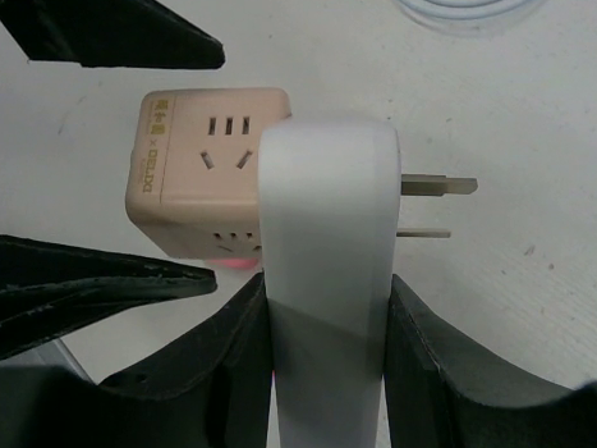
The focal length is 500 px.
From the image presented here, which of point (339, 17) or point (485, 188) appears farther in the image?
point (339, 17)

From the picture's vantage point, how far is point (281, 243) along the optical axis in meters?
0.111

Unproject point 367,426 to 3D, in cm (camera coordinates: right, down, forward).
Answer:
(2.0, 6.0, 14.7)

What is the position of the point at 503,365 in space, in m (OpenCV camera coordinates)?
(0.033, 0.023, 0.078)

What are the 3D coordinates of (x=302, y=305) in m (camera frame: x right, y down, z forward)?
(0.001, 0.019, 0.120)

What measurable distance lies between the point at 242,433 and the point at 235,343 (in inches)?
0.63

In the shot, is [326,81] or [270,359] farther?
[326,81]

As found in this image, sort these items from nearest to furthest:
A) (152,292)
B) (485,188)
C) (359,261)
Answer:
1. (359,261)
2. (152,292)
3. (485,188)

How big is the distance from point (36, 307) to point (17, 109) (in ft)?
1.353

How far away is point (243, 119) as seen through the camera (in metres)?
0.187

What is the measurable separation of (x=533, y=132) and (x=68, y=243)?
0.364 metres

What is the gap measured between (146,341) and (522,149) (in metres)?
0.292

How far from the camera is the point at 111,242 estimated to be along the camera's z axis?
408 mm

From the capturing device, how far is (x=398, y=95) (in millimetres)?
348

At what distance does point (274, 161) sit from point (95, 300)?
84mm

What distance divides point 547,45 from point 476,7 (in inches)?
2.29

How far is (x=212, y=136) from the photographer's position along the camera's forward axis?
18.6 cm

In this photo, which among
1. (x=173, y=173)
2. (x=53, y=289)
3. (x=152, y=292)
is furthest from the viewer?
(x=173, y=173)

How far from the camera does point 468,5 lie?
1.130 ft

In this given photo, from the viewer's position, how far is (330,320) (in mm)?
122

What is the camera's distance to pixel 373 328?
12.4 centimetres

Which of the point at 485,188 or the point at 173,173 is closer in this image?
the point at 173,173

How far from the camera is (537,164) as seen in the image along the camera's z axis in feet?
0.993
